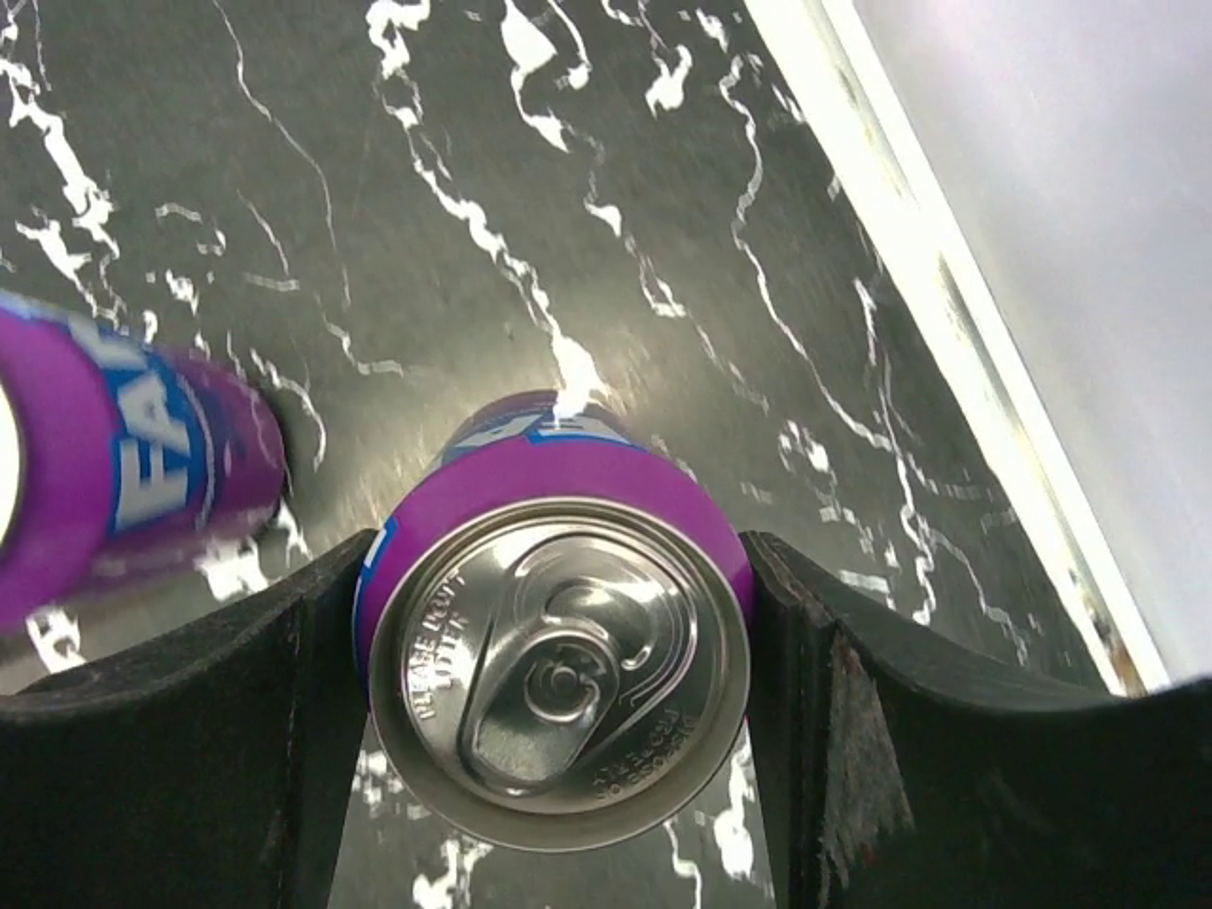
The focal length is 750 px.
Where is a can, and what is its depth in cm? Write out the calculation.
Position in the image: (553, 606)
Edges: (424, 801), (688, 477)
Apparent size = √((688 - 424)² + (801 - 477)²) = 418 px
Real size ≈ 6.3 cm
Distance from the camera = focal length × real size / apparent size = 750 × 6.3 / 418 = 11.3 cm
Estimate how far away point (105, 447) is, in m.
0.13
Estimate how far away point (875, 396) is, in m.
0.25
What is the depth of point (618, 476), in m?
0.11
